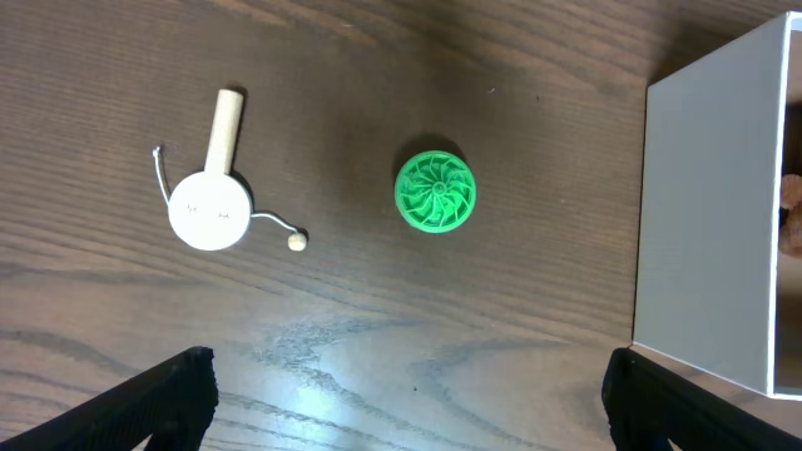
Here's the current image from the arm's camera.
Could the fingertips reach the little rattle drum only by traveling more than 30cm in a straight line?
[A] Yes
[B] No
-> [B] No
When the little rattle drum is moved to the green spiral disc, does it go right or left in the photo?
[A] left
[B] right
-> [B] right
